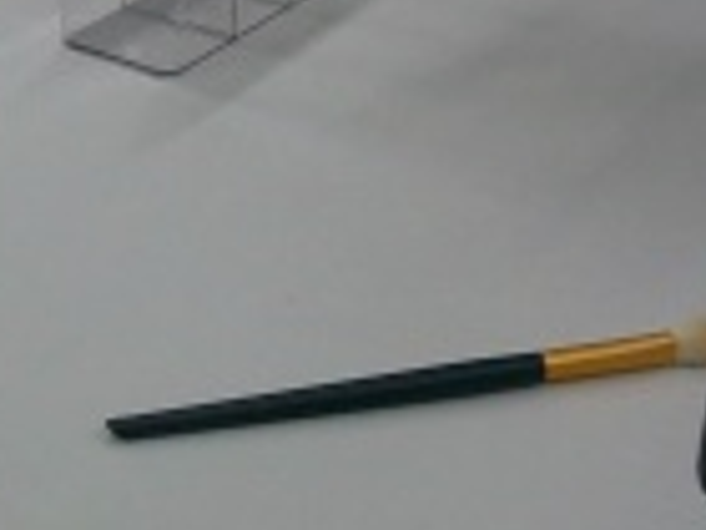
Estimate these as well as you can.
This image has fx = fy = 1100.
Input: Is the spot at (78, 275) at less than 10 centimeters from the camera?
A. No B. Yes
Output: A
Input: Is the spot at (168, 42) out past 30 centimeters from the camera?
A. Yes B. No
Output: A
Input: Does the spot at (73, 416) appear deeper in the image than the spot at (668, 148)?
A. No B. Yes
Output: A
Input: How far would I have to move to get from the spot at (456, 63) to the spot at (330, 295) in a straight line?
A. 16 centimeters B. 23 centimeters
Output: A
